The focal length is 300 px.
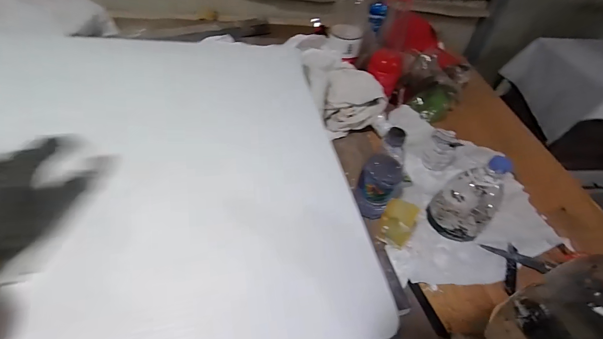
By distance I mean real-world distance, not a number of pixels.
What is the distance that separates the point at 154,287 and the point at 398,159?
0.400m

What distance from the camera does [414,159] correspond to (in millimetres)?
679

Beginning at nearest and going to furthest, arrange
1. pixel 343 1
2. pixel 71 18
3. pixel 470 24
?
pixel 343 1 → pixel 71 18 → pixel 470 24

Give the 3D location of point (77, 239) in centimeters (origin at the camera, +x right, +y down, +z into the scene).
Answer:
(-24.5, 7.7, 32.4)

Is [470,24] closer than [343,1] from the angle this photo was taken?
No

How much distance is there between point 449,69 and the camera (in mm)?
884

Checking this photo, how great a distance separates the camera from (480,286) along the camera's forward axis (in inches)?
19.54

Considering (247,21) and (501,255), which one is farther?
(247,21)

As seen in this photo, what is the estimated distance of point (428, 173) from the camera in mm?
662

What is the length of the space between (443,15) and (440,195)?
3.999 feet

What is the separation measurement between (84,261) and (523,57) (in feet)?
5.542

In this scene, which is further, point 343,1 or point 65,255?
point 343,1

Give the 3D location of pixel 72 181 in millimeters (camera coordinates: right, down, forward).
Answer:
(-245, 13, 317)

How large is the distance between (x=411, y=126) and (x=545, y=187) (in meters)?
0.382

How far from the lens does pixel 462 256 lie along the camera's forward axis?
20.93 inches

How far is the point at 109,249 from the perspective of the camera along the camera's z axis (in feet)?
1.164

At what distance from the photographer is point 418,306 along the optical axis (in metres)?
0.459

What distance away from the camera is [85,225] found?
33.4cm

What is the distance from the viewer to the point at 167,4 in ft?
3.537

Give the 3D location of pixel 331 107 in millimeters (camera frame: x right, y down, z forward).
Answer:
(74, -149, 717)

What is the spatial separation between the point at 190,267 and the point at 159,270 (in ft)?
0.131

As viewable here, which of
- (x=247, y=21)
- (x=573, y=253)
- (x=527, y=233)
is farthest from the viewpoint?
(x=247, y=21)

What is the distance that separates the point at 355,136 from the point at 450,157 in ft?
0.701
